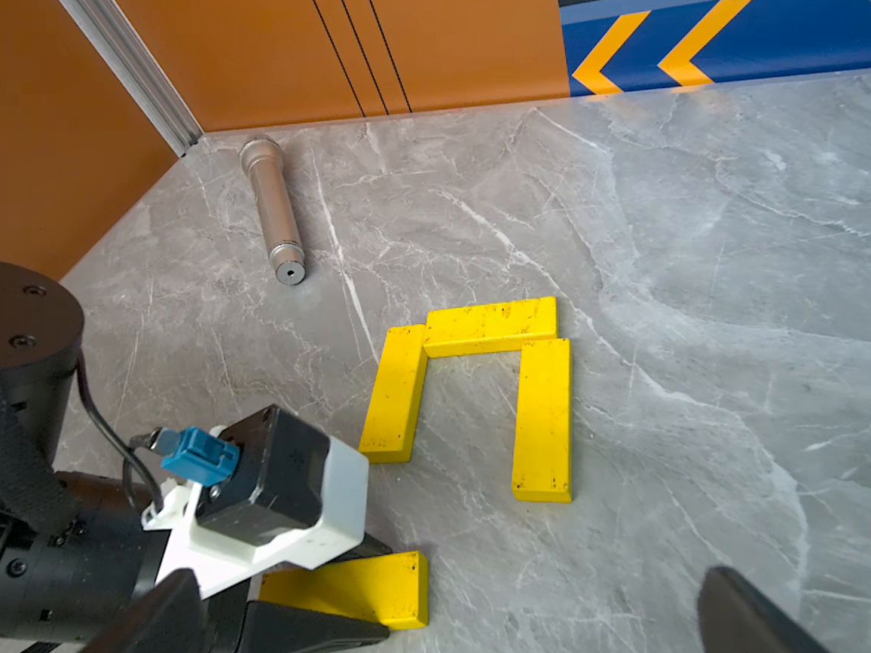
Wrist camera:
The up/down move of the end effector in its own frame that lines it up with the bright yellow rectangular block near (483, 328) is 7 cm down.
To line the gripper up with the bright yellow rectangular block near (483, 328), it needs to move 2 cm right.
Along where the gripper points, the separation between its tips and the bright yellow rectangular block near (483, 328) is 23 cm.
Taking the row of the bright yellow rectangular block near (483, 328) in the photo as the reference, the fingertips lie below it.
